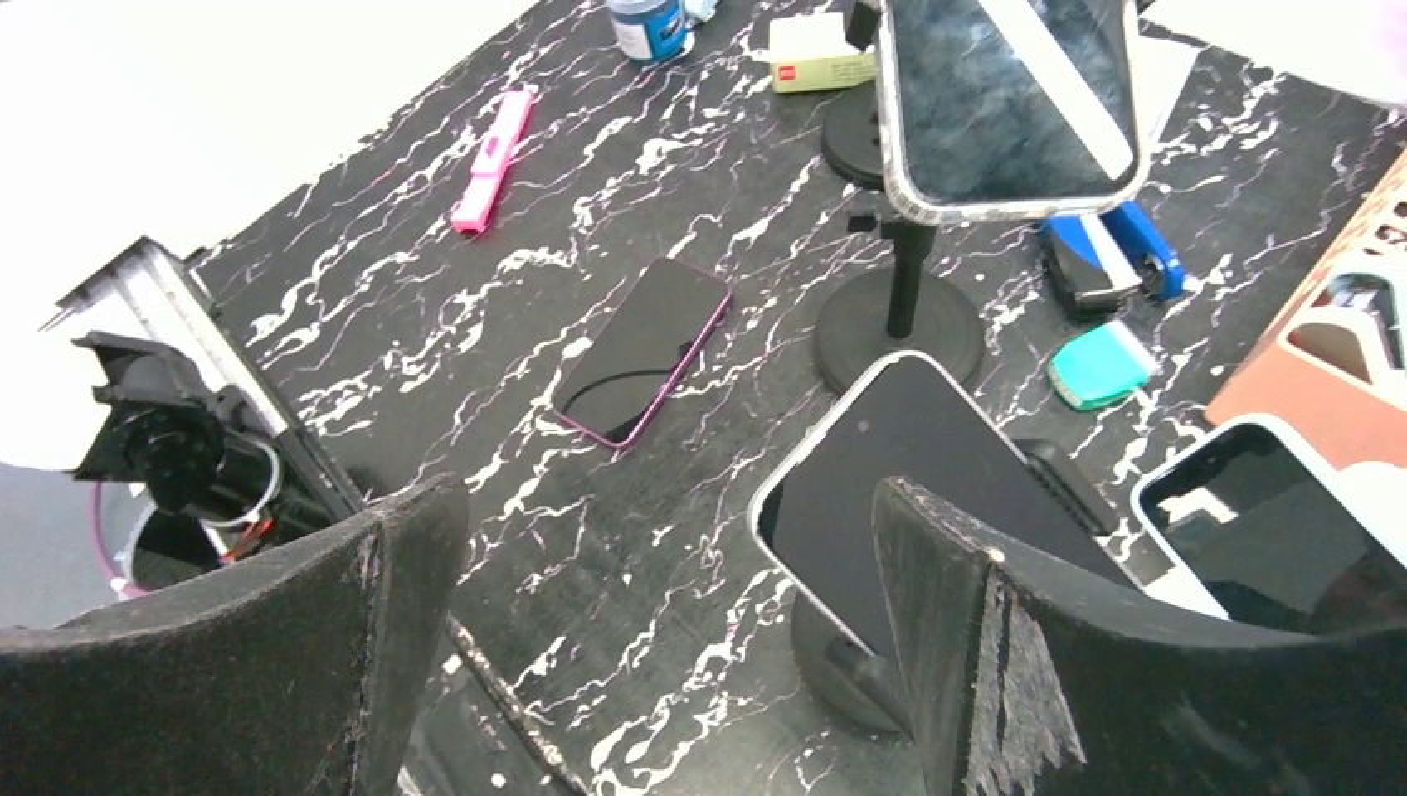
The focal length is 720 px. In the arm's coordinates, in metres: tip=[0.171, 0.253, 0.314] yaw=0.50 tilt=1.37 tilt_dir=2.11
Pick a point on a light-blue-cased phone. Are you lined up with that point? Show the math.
Light-blue-cased phone: pixel (1261, 533)
Going straight down, the gripper lands at: (791, 679)
Offset right in the image ≈ 0.218 m
Offset up in the image ≈ 0.040 m
Image right, in the arm's axes = (cos(yaw), sin(yaw)) = (cos(0.50), sin(0.50)) = (0.878, 0.479)
Image up, in the arm's axes = (-sin(yaw), cos(yaw)) = (-0.479, 0.878)
Move = offset right × image right + offset up × image up = 0.218 × (0.878, 0.479) + 0.040 × (-0.479, 0.878) = (0.172, 0.140) m
Target = tip + move = (0.171, 0.253) + (0.172, 0.140) = (0.343, 0.393) m
Length of the move = √(0.172² + 0.140²) = 0.222 m
Lined up (within 0.02 m)? 0.222 ≥ 0.02, so no
